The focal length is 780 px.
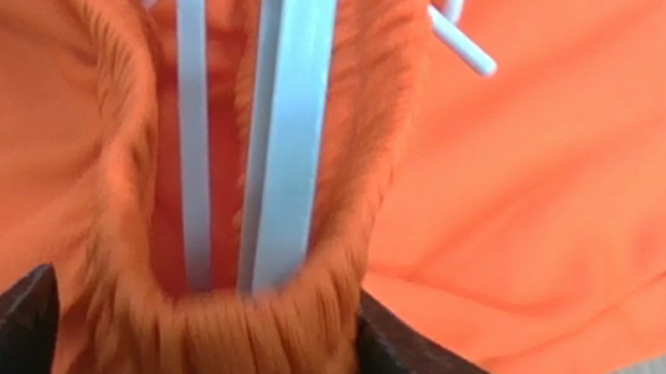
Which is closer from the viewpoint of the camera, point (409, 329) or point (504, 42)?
point (409, 329)

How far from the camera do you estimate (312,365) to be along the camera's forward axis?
105 millimetres

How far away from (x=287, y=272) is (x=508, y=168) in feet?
0.57

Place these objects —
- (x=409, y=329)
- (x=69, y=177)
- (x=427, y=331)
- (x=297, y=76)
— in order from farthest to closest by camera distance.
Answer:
(x=427, y=331) > (x=69, y=177) > (x=409, y=329) > (x=297, y=76)

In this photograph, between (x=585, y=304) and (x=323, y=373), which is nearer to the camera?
(x=323, y=373)

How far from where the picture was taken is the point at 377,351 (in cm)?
10.9

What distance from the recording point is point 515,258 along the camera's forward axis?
0.866 ft

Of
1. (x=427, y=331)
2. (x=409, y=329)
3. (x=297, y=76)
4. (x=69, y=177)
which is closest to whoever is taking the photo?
(x=297, y=76)

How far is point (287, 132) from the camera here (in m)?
0.10

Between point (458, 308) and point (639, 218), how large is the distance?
0.07 metres

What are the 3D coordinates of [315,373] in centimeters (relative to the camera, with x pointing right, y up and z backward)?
(-0.3, -2.5, -10.6)

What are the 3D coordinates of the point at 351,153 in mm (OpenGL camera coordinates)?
(2, 5, -117)

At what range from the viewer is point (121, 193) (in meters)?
0.11

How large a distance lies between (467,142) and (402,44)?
138 mm

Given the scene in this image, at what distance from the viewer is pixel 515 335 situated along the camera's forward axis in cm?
26.8

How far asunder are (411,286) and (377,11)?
135 mm

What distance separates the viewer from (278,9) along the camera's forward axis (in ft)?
0.31

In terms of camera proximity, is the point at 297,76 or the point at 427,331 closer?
the point at 297,76

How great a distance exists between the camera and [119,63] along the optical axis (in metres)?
0.14

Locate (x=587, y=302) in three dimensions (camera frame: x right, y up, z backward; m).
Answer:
(0.082, -0.038, -0.274)

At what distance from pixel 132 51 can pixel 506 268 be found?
16.5cm

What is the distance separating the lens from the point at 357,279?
0.360 ft

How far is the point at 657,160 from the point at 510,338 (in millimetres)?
75
